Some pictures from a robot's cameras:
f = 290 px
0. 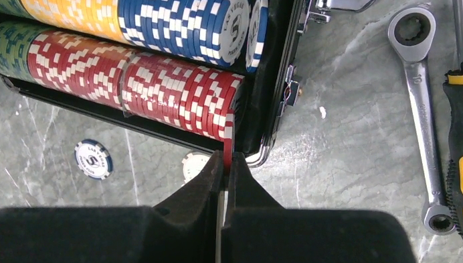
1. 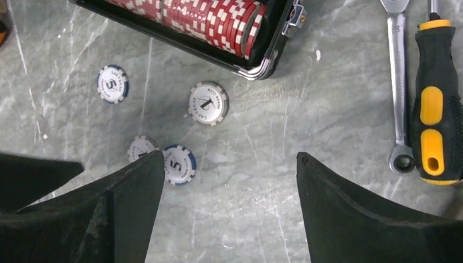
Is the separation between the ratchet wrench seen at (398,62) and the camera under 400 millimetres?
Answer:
Yes
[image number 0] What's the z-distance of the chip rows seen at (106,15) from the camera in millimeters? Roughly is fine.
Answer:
151
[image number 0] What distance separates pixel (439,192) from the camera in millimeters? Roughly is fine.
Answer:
171
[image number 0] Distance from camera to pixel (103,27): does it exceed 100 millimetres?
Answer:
Yes
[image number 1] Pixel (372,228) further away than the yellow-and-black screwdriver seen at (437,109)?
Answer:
No
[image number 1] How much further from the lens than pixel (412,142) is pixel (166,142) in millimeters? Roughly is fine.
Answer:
98
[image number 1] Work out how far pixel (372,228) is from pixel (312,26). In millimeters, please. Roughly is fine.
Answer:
186
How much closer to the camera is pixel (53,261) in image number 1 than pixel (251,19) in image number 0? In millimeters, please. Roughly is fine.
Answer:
87
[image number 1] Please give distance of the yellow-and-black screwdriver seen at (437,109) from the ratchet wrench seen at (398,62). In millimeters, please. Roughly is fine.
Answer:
43
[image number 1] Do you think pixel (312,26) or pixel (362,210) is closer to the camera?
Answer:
pixel (362,210)
